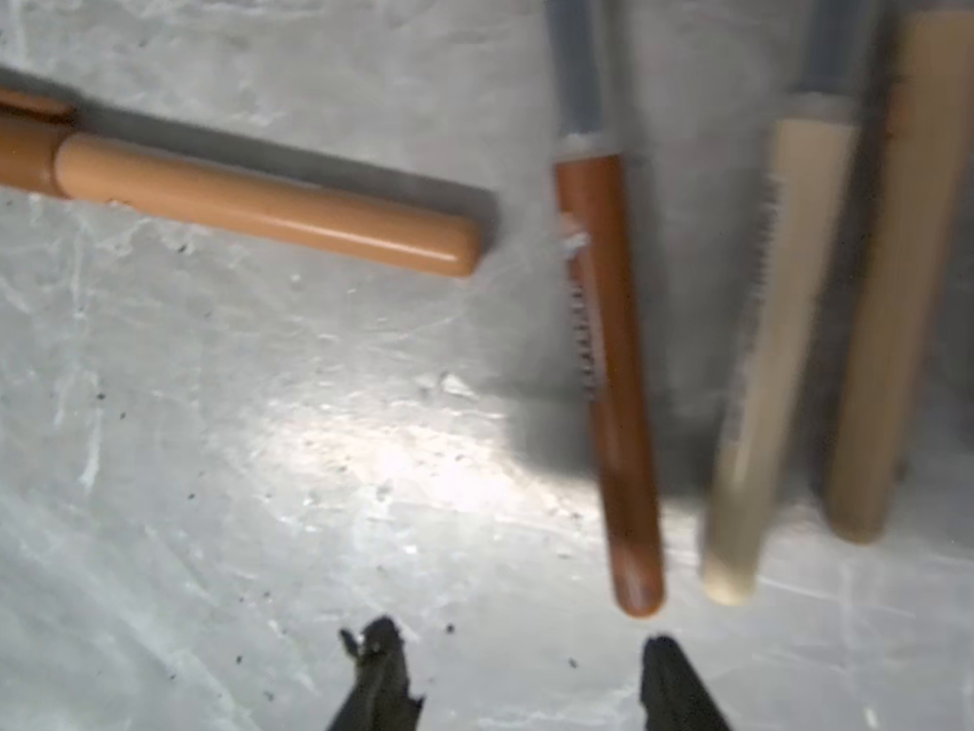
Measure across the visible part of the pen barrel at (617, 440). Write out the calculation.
Real size ≈ 7.8 cm
Edges: (586, 157), (637, 616)
Size in the image = √((637 − 586)² + (616 − 157)²) = 462 px
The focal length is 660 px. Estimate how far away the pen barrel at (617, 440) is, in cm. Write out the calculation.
Distance from the camera = focal length × real size ÷ size in the image = 660 × 7.8 ÷ 462 = 11.1 cm
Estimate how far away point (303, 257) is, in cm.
12.8
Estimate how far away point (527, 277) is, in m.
0.12
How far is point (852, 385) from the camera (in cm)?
10.7
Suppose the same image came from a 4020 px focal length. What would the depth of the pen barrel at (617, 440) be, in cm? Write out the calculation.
Distance from the camera = focal length × real size ÷ size in the image = 4020 × 7.8 ÷ 462 = 67.9 cm
